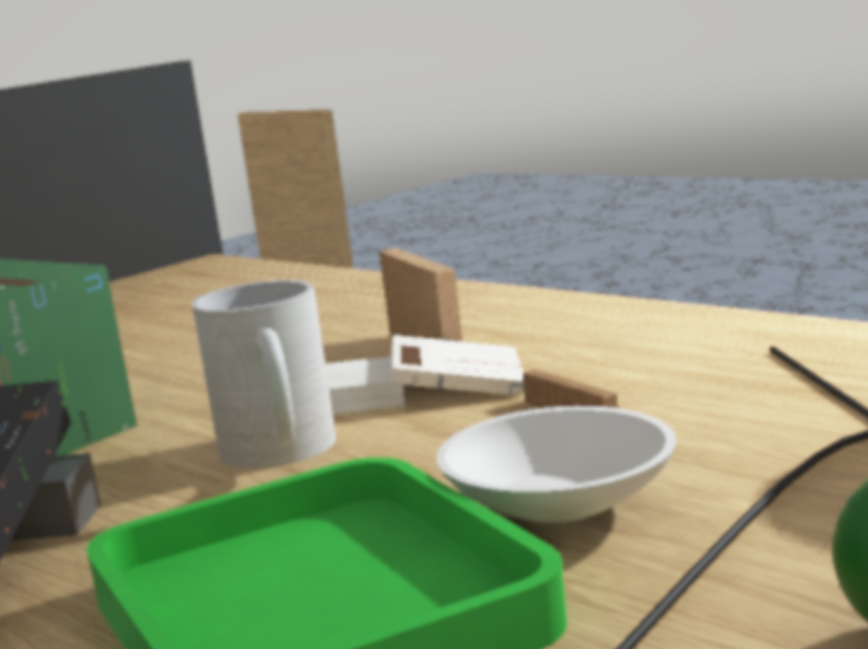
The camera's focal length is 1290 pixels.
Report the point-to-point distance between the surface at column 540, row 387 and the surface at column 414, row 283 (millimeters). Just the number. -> 155
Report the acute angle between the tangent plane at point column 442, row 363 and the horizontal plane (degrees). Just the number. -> 12
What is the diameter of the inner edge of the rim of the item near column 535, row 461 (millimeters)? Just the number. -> 98
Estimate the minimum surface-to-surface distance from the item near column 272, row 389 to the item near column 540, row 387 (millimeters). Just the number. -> 110
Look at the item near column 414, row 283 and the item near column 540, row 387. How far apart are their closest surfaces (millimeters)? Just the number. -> 95
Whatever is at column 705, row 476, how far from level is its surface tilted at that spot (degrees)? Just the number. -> 0
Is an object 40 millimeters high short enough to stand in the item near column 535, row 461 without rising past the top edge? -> No
